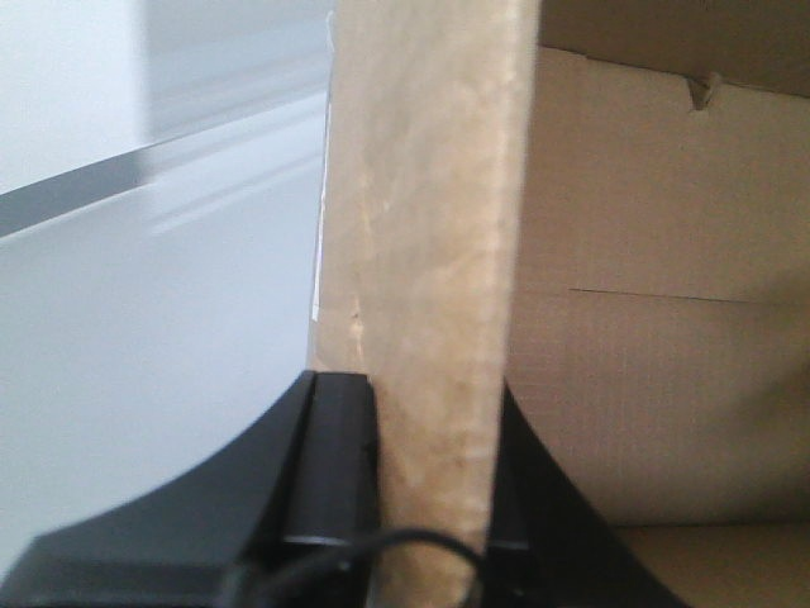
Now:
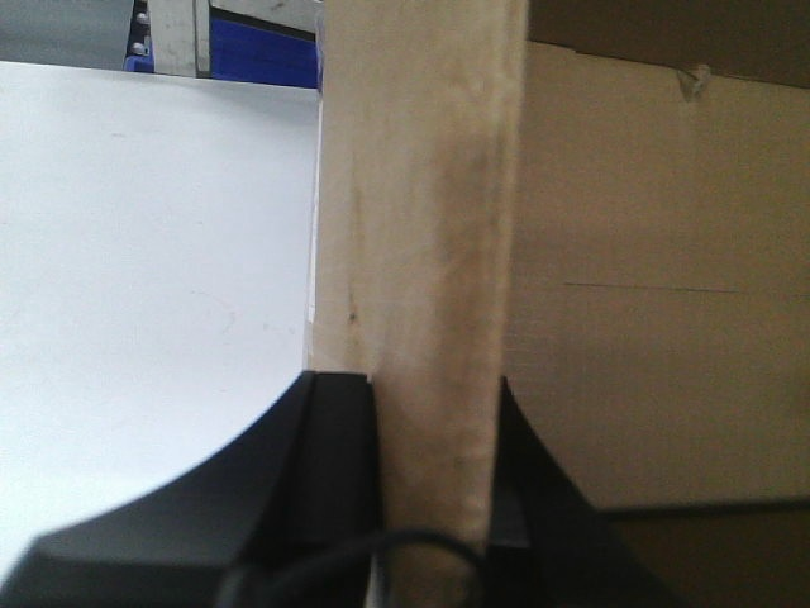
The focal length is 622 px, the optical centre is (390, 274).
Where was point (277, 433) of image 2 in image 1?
on the gripper
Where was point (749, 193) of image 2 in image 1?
[762, 204]
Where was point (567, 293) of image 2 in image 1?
[576, 299]
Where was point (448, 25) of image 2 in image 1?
[461, 29]
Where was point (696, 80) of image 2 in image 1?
[707, 89]
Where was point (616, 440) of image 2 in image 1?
[621, 448]
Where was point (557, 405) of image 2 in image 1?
[562, 412]
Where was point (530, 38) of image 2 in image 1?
[541, 43]
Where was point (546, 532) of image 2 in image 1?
on the gripper
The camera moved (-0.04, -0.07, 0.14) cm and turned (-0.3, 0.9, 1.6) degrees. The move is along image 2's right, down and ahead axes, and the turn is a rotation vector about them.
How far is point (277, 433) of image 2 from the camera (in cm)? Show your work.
In image 1: it moves with the camera, so can't triangulate
Depth ≈ 8.7 cm
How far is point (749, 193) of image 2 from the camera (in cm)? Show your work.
In image 1: (762, 204)
Lens distortion: small
Corrected for the turn = (762, 204) rotated by (0.3, -0.9, -1.6) degrees = (747, 191)
Shift in x = 747 − 749 = -2 px, too small to triangulate
Depth ≈ 37.1 cm
